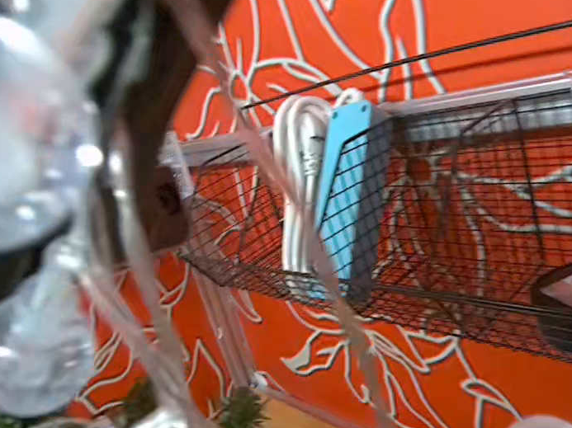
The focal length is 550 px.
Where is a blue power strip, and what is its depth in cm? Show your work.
Location: (350, 204)
Edges: (343, 288), (359, 101)
Apparent span = √((359 - 343)² + (288 - 101)²) = 188 px
Real span ≈ 15.0 cm
Distance from the camera = focal length × real span / apparent span = 550 × 15.0 / 188 = 43.9 cm
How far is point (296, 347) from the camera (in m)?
0.851
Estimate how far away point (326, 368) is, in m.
0.811
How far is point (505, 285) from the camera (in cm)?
51.3
